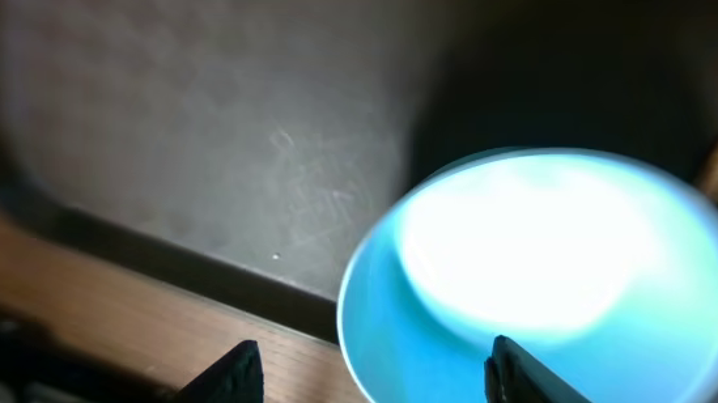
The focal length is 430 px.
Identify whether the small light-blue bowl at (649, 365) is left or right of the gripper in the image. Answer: The small light-blue bowl at (649, 365)? right.
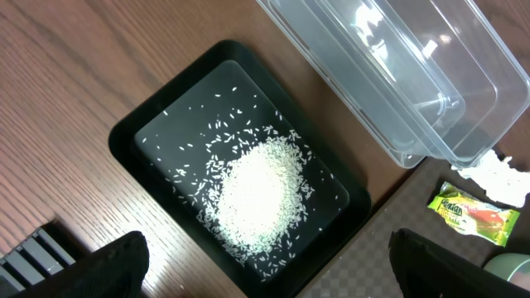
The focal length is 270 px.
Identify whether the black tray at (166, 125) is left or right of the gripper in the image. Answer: The black tray at (166, 125)? left.
